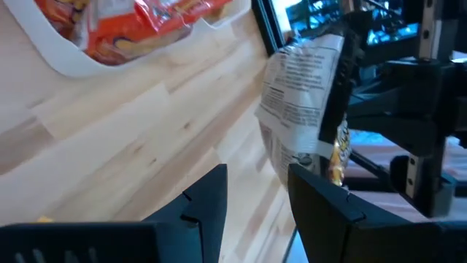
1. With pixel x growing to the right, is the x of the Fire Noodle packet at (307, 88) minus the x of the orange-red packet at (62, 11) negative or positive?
positive
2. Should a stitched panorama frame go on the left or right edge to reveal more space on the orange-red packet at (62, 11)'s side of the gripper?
left
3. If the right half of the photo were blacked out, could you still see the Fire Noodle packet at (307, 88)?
no
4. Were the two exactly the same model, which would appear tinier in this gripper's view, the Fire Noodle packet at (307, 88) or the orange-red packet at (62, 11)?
the orange-red packet
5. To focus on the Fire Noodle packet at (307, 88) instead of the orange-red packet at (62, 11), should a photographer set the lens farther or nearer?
nearer
